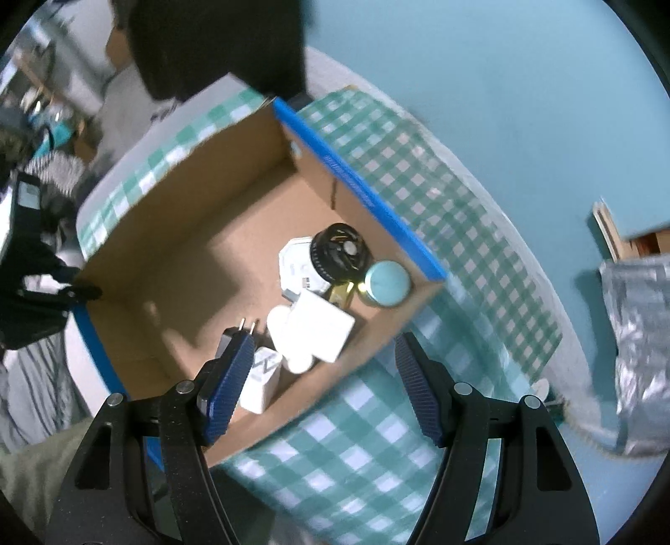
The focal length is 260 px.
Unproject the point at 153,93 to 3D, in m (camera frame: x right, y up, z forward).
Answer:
(-0.652, 0.680, 0.643)

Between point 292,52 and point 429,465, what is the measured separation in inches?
46.53

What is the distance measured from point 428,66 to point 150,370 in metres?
0.810

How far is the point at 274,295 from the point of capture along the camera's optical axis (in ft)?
0.926

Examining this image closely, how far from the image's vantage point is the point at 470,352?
27.6 centimetres

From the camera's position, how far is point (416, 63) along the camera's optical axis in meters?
0.471

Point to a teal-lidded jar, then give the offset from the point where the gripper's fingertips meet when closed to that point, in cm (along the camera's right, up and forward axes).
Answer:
[387, 283], offset (5.4, 2.6, 9.5)

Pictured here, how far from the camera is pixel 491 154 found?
0.509 metres

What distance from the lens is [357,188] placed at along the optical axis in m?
0.200

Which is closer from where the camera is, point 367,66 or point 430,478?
point 430,478

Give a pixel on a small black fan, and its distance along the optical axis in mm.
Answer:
(338, 257), 246 mm

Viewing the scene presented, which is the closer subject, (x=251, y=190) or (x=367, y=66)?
(x=251, y=190)

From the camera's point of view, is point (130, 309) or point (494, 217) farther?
point (494, 217)

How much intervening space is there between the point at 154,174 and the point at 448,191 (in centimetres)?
69.6

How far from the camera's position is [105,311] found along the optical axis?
0.728 ft

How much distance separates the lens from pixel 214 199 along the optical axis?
0.890ft

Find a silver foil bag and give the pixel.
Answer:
(637, 335)

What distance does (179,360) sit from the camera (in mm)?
268

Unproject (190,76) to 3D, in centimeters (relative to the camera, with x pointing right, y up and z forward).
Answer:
(-40.3, 58.4, 52.9)

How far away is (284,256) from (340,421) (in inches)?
7.84
